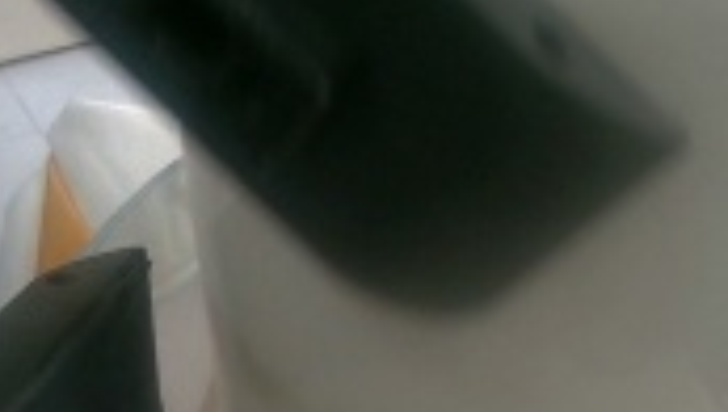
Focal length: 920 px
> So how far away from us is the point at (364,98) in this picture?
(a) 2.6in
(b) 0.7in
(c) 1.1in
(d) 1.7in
(a)
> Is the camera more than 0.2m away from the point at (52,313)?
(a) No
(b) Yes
(a)
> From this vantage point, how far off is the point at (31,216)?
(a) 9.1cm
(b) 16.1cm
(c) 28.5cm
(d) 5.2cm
(c)
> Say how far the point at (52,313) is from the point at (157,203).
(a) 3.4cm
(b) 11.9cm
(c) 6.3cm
(b)
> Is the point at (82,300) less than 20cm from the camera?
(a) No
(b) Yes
(b)
